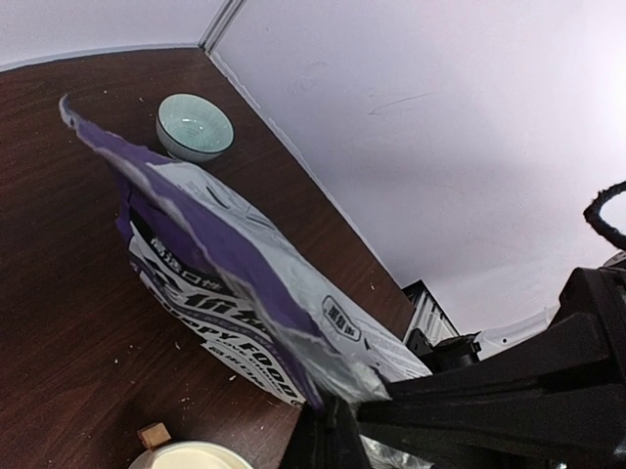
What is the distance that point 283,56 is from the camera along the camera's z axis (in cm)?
58.3

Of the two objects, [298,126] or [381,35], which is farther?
[298,126]

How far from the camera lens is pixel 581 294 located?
0.09m

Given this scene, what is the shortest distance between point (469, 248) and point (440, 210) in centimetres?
9.7

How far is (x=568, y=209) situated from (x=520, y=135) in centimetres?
16.2

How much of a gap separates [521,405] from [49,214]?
1.299ft

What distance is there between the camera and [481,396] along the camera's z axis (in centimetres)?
7.8

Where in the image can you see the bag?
(225, 274)

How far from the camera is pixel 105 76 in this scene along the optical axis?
15.18 inches

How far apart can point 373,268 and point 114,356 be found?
44.9 centimetres

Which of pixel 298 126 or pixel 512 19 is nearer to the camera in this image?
pixel 512 19

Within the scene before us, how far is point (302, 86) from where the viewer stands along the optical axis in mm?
597

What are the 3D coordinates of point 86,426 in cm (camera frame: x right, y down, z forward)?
(-20.3, 15.8, 20.5)

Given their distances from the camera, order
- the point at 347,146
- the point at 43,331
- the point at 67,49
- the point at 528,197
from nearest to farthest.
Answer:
1. the point at 43,331
2. the point at 67,49
3. the point at 528,197
4. the point at 347,146

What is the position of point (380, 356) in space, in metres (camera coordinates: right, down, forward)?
(0.025, 0.046, 0.129)

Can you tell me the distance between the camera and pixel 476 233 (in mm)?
576

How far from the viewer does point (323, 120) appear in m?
0.61

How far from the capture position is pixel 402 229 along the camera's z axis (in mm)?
639

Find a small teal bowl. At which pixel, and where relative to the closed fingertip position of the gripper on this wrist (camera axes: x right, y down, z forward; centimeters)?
(195, 125), offset (-18.2, -22.3, 33.4)
